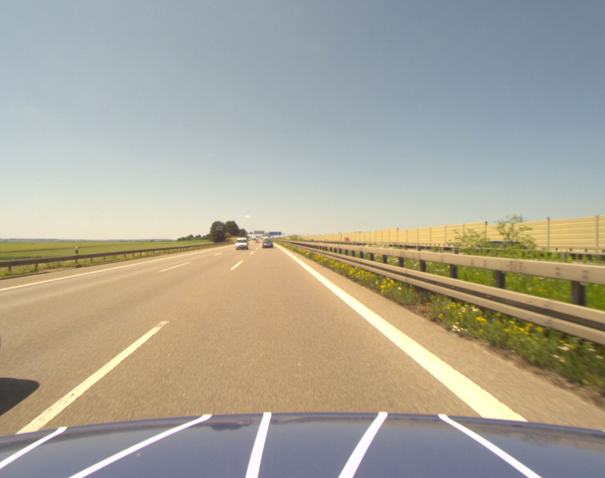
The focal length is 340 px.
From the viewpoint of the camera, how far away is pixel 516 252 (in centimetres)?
764

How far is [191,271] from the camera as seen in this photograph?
17.6m

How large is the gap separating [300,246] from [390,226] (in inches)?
1949

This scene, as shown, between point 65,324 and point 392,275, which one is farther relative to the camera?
point 392,275

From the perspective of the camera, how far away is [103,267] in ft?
70.7

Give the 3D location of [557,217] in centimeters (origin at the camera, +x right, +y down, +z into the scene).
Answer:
(2434, -209, 3593)

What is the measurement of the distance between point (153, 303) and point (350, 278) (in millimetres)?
6296

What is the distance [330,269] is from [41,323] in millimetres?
11838

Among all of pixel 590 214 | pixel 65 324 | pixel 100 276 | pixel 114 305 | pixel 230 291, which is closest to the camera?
pixel 65 324

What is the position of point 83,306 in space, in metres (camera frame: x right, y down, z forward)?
(-5.85, 1.80, 8.50)

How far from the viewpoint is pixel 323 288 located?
1107 centimetres

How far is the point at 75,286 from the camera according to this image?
1267cm

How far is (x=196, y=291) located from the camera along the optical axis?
10.9 m

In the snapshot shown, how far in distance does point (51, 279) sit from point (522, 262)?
18.5 meters

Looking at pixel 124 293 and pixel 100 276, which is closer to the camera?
pixel 124 293

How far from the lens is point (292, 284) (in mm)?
12332

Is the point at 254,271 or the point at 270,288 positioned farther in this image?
the point at 254,271

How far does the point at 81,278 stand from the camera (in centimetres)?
1547

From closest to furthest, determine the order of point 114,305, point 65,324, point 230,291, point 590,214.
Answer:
point 65,324, point 114,305, point 230,291, point 590,214

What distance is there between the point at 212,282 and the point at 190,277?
94.5 inches

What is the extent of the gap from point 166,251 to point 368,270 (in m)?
36.4

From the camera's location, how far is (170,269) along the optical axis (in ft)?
62.7

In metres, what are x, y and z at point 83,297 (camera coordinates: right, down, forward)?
(-6.86, 1.82, 9.95)
